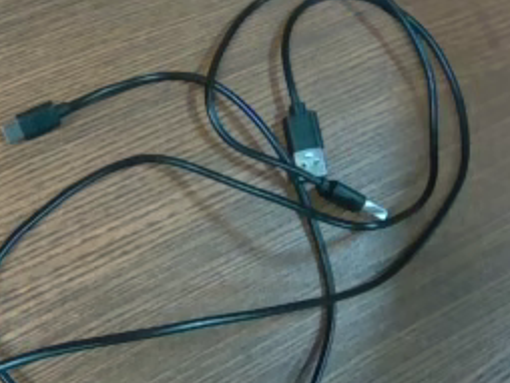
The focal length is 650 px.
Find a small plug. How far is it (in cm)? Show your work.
Position in the image: (35, 121)
Edges: (4, 137), (63, 108)
Span in pixels = √((63 − 4)² + (137 − 108)²) = 66 px
Physical span ≈ 2.6 cm
Distance = focal length × physical span / span in pixels = 650 × 2.6 / 66 = 25.6 cm
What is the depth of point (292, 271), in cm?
27.9
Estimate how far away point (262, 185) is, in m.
0.28
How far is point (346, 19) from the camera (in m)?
0.31
